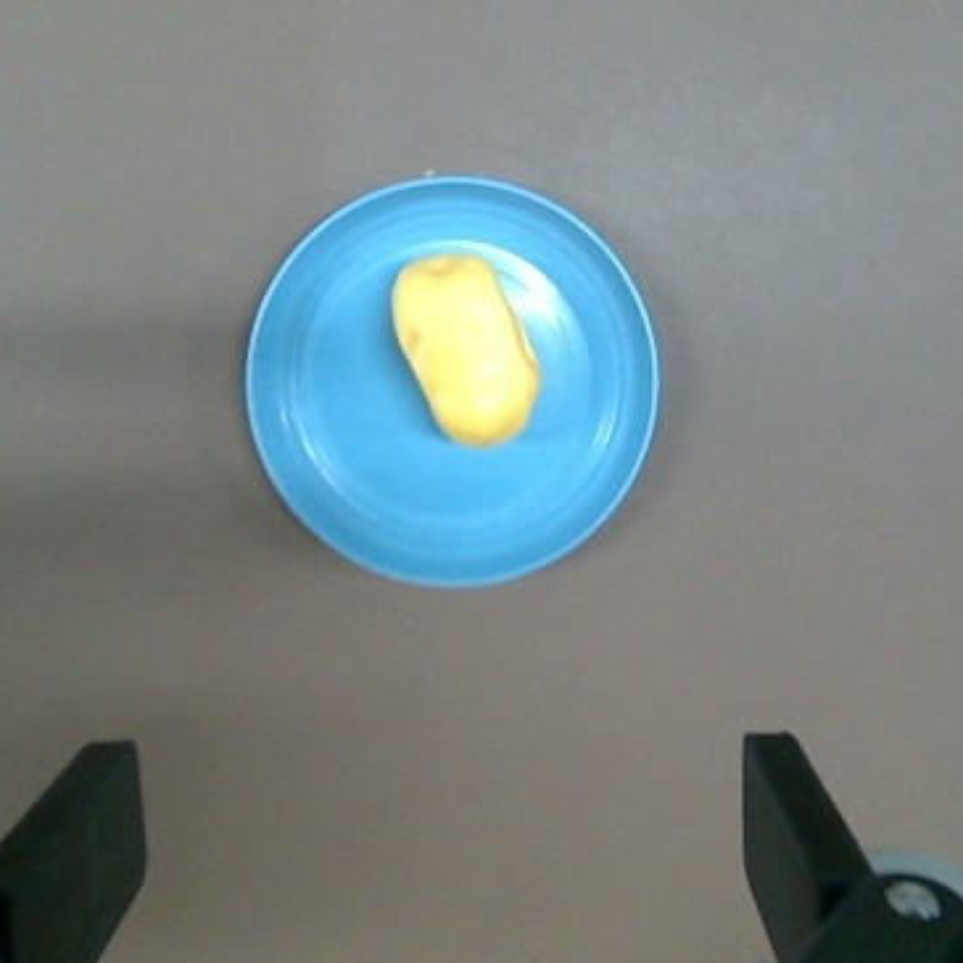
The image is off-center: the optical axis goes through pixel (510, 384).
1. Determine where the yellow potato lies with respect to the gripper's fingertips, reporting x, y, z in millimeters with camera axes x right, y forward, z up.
(-10, 314, 77)
